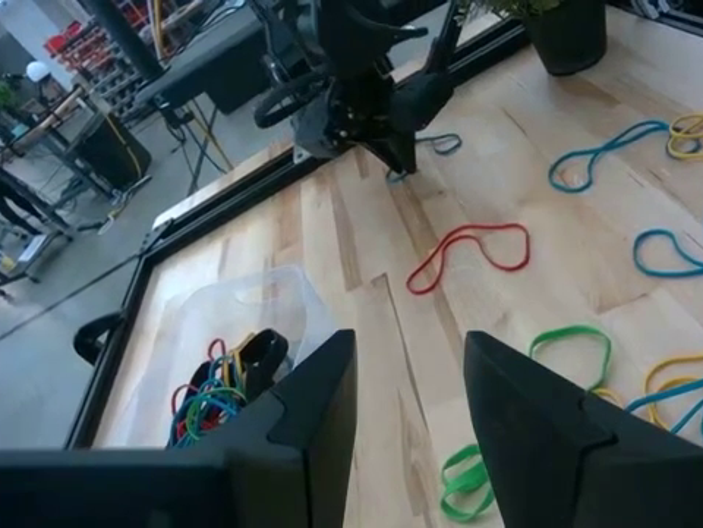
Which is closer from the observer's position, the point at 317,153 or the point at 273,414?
the point at 273,414

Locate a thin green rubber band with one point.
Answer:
(573, 354)

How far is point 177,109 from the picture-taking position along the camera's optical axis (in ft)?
3.471

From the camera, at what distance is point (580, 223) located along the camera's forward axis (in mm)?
361

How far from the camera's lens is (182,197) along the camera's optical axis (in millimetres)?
3672

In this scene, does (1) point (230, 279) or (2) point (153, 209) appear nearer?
(1) point (230, 279)

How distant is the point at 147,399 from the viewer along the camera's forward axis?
50.9cm

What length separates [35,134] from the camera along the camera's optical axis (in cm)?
399.3

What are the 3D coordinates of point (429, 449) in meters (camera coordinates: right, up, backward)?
(0.051, -0.119, -0.302)

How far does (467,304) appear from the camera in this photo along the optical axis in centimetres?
36.7

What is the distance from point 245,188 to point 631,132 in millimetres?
527

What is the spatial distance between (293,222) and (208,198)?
0.771 ft

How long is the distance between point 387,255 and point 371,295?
0.159 ft

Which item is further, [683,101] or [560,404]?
[683,101]

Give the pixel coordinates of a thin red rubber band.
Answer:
[495,260]

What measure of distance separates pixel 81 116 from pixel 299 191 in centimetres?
474.9

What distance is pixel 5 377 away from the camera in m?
3.100

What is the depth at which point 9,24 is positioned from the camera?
12.416 ft

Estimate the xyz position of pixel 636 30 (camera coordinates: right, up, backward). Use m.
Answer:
(0.307, 0.252, -0.497)
